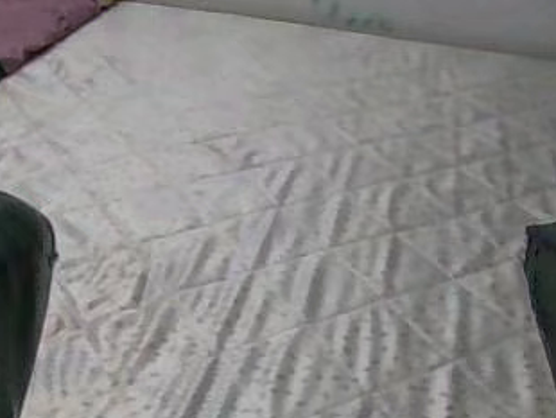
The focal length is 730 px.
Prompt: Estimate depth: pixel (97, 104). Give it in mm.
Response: 1019 millimetres

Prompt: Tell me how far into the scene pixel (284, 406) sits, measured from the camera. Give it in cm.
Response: 59.1 centimetres

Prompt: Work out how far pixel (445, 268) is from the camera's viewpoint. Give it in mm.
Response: 764 millimetres

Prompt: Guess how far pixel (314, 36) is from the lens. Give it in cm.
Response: 129.4 centimetres

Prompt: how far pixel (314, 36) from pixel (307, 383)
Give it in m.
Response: 0.815 metres

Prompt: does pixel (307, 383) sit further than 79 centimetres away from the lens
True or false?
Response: false

